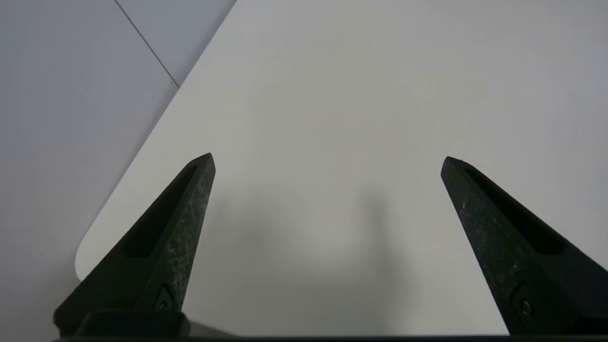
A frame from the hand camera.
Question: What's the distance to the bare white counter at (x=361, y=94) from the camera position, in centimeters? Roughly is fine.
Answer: About 25cm.

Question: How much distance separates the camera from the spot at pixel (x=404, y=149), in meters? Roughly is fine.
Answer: About 0.21m.

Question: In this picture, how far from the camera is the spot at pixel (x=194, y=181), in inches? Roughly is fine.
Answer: About 4in.

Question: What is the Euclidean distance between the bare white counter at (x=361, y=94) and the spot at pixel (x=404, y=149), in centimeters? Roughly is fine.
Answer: About 7cm.

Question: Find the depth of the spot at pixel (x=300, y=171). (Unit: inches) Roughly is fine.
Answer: About 9in.

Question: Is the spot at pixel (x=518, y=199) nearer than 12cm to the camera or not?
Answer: No.

